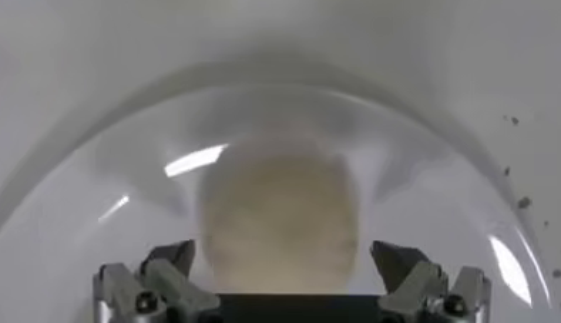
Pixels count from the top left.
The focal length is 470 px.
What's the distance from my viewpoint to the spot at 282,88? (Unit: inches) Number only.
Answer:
9.0
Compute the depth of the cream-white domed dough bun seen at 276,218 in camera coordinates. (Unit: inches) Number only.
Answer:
9.8
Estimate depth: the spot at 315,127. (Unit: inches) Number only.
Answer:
9.5
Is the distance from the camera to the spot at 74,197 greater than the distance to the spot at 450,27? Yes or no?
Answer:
No.
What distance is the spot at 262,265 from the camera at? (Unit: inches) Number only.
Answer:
10.1
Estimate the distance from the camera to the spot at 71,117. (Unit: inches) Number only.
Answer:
9.6
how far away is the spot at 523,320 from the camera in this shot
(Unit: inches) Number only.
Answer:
10.5
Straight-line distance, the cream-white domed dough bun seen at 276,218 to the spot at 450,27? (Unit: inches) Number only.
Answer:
6.0
